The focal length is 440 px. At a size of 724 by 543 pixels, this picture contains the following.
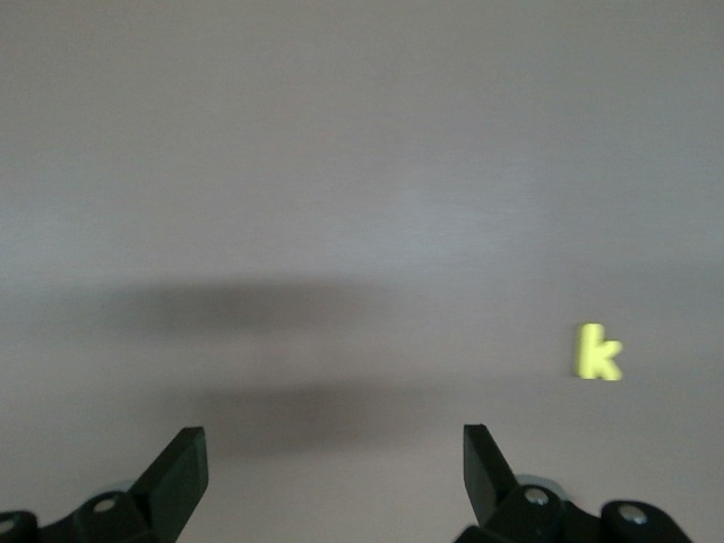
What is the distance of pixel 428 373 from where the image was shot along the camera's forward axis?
0.854ft

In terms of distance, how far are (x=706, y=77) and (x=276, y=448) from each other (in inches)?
13.43

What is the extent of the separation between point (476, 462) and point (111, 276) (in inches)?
8.87

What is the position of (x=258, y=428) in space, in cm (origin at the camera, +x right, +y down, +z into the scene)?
(-6.2, 9.1, 25.7)

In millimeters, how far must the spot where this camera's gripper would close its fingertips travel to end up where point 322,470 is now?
112

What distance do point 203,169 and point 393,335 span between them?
0.147 meters

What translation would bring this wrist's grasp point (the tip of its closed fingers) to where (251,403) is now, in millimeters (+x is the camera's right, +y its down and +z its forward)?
(-55, 17, 93)

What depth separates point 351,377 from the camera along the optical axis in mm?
259

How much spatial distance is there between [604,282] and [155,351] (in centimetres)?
27.0

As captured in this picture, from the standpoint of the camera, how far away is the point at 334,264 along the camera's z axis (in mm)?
257

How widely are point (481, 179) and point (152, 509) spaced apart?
0.225 m

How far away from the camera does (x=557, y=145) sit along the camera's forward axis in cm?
26.0

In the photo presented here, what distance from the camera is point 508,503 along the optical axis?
0.102 meters

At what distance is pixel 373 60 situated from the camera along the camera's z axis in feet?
0.840

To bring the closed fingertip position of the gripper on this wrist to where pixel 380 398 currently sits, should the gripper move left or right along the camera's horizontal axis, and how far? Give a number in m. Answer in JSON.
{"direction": "right", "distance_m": 0.020}

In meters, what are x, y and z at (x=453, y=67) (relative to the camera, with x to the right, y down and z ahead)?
(0.052, -0.122, 0.258)

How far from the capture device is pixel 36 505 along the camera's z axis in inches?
9.94

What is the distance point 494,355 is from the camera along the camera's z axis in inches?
10.29

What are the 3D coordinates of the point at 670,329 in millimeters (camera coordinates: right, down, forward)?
(187, 34, 265)

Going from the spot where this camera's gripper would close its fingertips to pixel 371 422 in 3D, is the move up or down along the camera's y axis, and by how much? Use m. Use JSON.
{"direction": "down", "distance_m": 0.029}

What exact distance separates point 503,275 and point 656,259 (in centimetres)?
9.5

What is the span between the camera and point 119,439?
0.254 m
